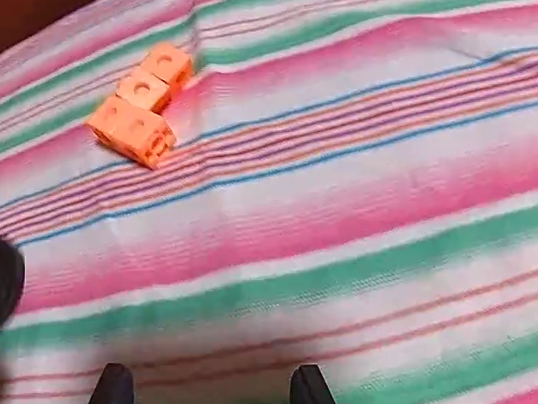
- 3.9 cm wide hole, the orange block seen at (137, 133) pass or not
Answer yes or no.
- Yes
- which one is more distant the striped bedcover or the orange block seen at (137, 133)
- the orange block
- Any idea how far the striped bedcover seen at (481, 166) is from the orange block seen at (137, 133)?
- It's about 14.8 cm.
